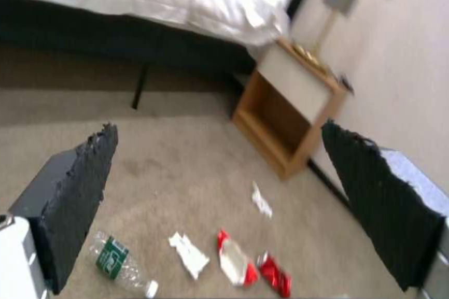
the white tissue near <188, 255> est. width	5.8 centimetres.
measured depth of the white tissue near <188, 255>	72.0 centimetres.
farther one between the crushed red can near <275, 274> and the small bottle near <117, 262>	The crushed red can.
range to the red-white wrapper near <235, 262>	75.6 centimetres.
